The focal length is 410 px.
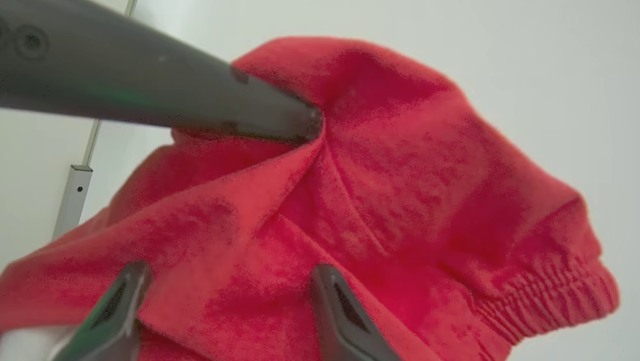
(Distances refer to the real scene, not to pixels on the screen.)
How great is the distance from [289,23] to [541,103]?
1.397 feet

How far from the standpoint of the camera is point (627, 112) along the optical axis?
52.5cm

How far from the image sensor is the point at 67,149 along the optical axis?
581 millimetres

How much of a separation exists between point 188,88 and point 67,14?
3.2cm

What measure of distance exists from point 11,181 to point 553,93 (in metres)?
0.74

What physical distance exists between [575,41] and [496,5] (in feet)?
0.35

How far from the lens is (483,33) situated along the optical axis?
61.3cm

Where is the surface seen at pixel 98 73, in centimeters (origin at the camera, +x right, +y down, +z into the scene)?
(-5.3, -2.6, 9.5)

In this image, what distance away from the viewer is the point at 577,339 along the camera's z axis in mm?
511

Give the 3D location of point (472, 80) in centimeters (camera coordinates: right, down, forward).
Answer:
(19.6, -12.8, 61.2)

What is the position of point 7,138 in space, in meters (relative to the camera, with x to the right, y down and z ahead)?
(-0.431, -0.066, 0.508)

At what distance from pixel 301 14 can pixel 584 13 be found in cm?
40.9

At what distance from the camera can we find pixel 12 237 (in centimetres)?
60.4

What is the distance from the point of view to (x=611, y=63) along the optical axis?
538 mm

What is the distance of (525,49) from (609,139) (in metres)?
0.15

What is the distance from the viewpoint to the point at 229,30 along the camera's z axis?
83.2cm

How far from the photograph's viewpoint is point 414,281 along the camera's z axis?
128 mm

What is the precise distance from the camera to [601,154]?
53.0 cm
